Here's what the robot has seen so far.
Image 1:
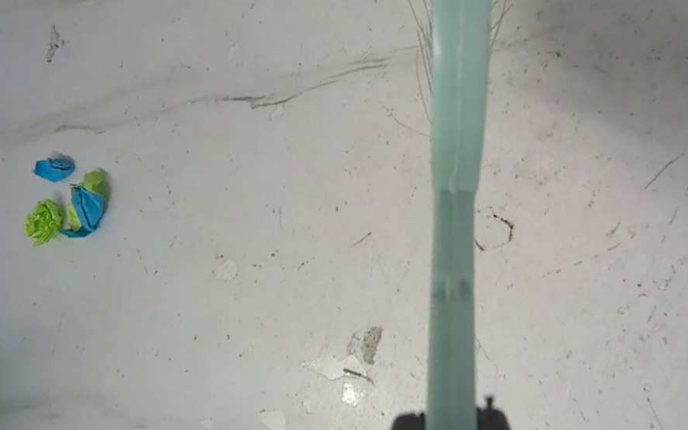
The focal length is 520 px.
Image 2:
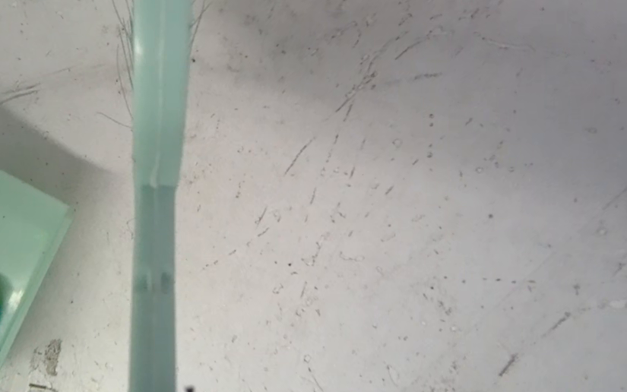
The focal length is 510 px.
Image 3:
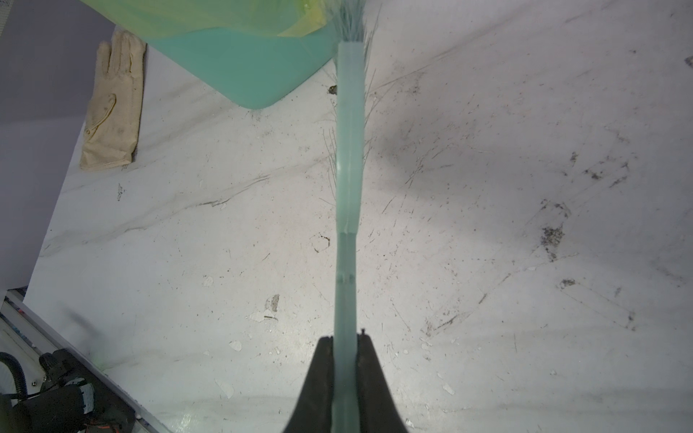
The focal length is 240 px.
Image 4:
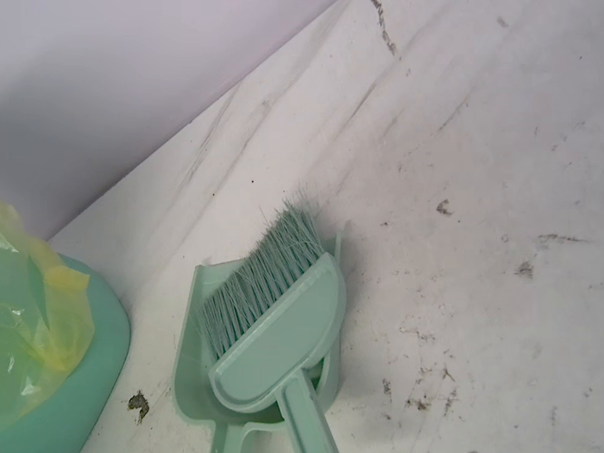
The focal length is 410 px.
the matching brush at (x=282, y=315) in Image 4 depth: 28 centimeters.
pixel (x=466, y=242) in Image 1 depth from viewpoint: 9 centimeters.
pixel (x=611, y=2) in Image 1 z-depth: 23 centimeters.
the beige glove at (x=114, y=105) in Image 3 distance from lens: 44 centimeters.
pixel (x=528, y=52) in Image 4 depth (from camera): 27 centimeters.
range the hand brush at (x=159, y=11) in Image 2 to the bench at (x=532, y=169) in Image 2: 21 centimeters.
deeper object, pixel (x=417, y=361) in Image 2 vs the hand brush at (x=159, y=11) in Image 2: Pixel (x=417, y=361) in Image 2.
